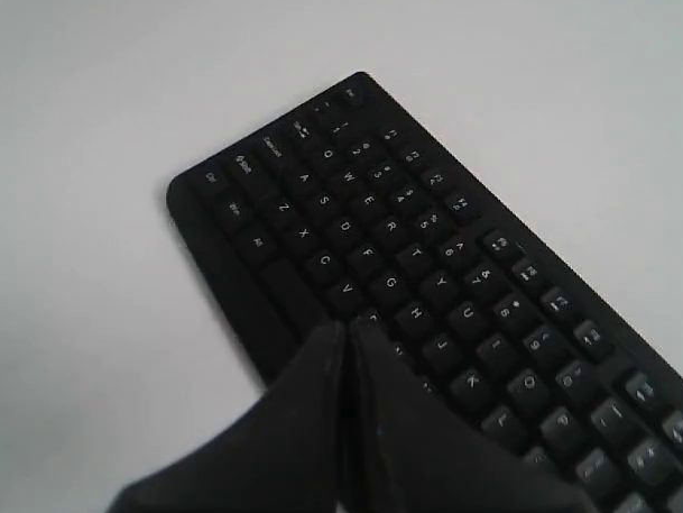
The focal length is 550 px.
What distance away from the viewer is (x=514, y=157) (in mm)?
323

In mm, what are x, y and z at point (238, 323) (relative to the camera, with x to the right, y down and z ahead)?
(-50, 32, 268)

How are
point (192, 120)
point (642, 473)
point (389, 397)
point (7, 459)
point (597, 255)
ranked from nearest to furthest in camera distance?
point (389, 397), point (642, 473), point (7, 459), point (597, 255), point (192, 120)

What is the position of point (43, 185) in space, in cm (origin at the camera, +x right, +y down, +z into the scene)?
(-17.2, -4.1, 31.9)

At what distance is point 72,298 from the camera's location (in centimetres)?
28.7

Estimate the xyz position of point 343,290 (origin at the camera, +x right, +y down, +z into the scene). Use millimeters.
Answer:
(1, 16, 265)

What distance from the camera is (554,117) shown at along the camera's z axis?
1.105ft

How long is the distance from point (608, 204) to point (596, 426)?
0.132m

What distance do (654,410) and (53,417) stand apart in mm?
263

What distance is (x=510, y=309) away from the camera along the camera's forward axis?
256 mm

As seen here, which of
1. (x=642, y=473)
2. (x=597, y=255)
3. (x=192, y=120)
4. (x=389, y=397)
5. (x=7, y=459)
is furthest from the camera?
(x=192, y=120)

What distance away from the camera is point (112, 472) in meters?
0.249

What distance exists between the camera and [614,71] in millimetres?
353

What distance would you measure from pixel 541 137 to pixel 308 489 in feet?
1.029

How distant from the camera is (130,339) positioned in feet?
0.905

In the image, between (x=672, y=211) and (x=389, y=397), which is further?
(x=672, y=211)

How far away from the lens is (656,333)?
0.273m

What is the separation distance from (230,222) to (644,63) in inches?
11.14

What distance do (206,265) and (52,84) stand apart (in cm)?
18.2

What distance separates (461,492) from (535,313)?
0.215m

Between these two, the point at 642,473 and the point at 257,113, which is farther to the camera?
the point at 257,113

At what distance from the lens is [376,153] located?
30.0 cm
